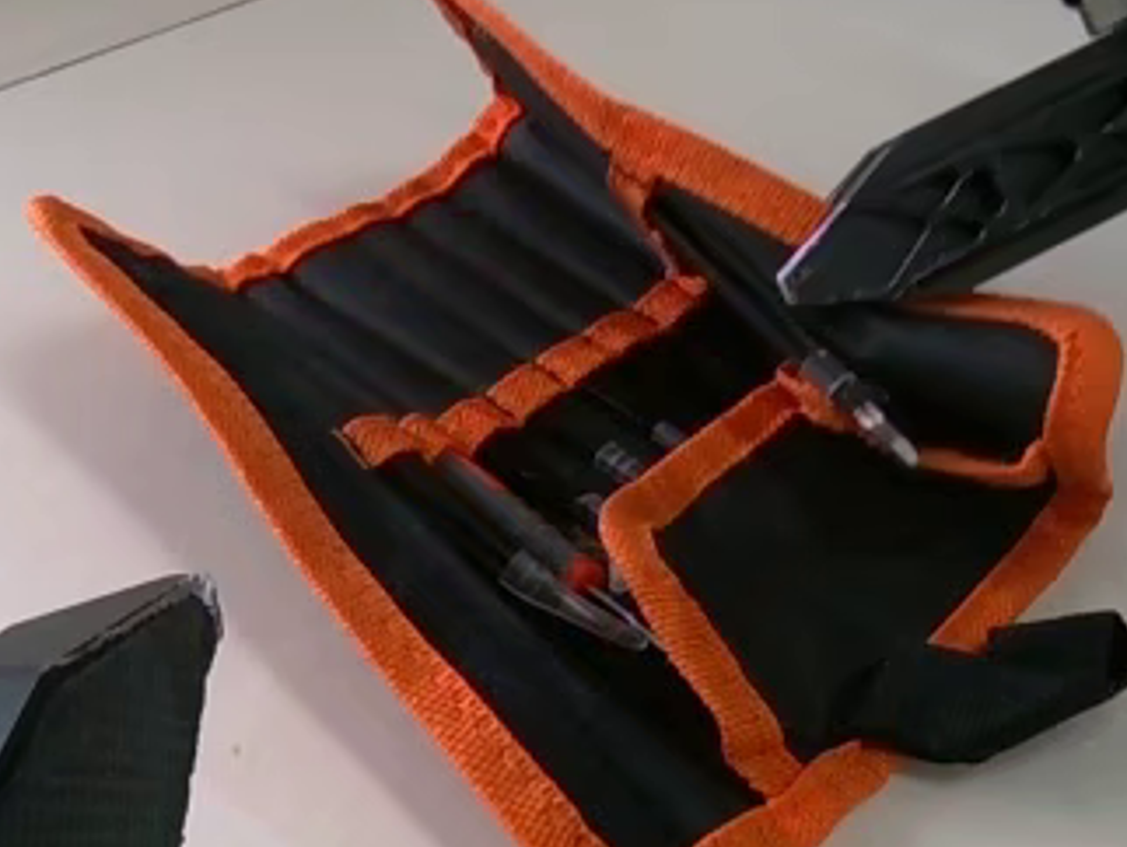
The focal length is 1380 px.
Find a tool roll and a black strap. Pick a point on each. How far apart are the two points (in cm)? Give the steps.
Tool roll: pixel (673, 610), depth ~ 22.8 cm
Black strap: pixel (929, 705), depth ~ 21.9 cm
Difference in the image plane ~ 4.3 cm
Depth difference = 22.8 - 21.9 = 0.9 cm
Total distance = sqrt(difference in the image plane**2 + depth difference**2) = sqrt(4.3**2 + 0.9**2) = 4.4 cm
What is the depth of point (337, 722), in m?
0.21
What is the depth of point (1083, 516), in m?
0.26
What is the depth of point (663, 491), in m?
0.25
